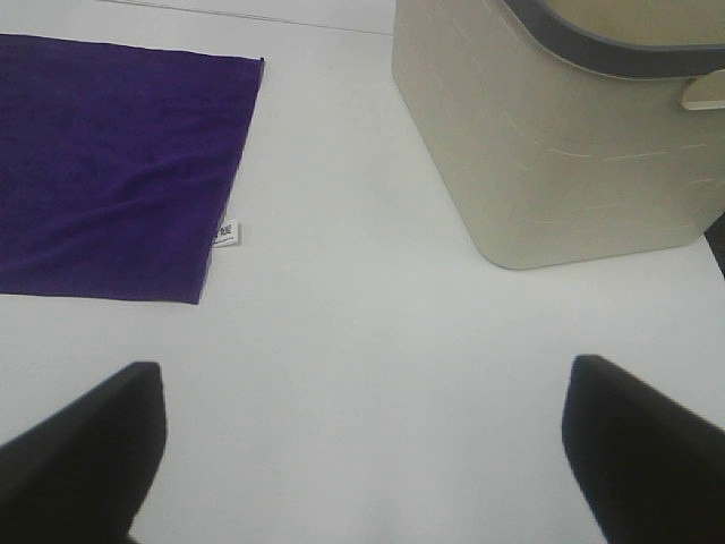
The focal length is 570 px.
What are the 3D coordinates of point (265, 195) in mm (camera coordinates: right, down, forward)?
(-84, -50, 492)

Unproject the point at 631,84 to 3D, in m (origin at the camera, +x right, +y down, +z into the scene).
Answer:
(0.147, -0.092, 0.312)

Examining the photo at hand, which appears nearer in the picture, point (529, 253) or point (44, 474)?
point (44, 474)

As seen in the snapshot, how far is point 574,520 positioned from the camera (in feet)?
1.112

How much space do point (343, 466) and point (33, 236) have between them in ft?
0.961

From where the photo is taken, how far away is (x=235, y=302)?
0.421m

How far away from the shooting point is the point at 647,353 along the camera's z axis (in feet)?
1.365

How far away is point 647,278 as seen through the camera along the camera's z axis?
1.510 feet

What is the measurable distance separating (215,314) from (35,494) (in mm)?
344

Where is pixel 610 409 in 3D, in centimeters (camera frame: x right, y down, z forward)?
(4.4, 2.8, 10.2)

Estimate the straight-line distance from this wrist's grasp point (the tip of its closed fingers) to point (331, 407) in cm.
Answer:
26.4

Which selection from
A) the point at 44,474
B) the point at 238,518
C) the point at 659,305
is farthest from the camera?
the point at 659,305

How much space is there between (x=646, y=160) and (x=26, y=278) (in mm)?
438

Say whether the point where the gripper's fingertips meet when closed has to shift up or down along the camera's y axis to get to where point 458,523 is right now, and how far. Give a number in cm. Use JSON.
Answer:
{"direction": "down", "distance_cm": 12.7}

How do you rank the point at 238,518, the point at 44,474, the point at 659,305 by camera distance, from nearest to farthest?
the point at 44,474
the point at 238,518
the point at 659,305

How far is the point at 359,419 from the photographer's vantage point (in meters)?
0.370

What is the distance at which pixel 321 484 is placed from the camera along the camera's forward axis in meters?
0.342

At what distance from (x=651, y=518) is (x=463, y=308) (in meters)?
0.341

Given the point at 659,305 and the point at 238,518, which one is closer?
the point at 238,518

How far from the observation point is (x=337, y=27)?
2.199ft

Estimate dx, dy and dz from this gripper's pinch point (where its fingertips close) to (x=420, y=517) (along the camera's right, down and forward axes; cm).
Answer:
(3.4, 12.4, 21.4)

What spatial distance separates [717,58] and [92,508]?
350 mm

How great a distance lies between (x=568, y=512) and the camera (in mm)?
341

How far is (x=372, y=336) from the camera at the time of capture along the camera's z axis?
41.0cm

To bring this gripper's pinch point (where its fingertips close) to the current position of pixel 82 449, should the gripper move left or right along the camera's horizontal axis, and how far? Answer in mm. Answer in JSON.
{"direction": "left", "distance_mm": 43}

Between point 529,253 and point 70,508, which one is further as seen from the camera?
point 529,253

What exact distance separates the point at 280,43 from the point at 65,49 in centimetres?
22.0
